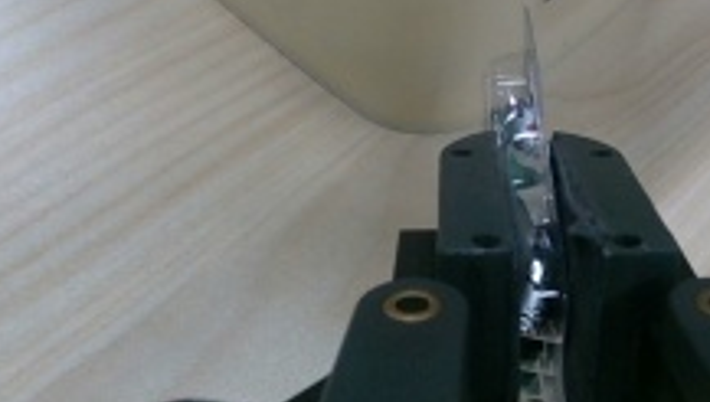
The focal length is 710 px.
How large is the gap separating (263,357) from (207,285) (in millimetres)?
22

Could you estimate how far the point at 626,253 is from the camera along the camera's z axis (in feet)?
0.24

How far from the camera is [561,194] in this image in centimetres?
9.6

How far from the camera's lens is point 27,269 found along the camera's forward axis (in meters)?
0.17

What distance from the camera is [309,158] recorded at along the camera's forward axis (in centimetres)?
19.2

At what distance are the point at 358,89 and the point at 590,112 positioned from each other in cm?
7.0

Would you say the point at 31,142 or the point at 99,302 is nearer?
the point at 99,302

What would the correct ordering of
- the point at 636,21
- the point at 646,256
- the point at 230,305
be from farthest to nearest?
the point at 636,21 → the point at 230,305 → the point at 646,256

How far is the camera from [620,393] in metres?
0.08

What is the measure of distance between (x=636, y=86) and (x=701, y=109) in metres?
0.02

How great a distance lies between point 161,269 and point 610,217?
0.12 m

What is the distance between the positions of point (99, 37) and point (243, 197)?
0.227ft

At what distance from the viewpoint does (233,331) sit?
0.547 feet

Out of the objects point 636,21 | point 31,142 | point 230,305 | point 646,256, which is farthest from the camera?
point 636,21

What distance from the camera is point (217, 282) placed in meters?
0.17

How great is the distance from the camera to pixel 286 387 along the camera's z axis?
0.16m

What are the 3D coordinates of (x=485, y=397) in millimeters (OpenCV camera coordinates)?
(15, 22, 82)

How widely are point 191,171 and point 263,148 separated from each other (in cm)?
1.9

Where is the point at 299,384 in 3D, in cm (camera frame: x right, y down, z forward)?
(-1.1, 3.9, 16.1)

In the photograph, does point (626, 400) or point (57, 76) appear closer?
point (626, 400)

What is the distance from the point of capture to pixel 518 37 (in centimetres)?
17.3

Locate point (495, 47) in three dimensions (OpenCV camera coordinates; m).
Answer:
(0.035, -0.038, 0.171)
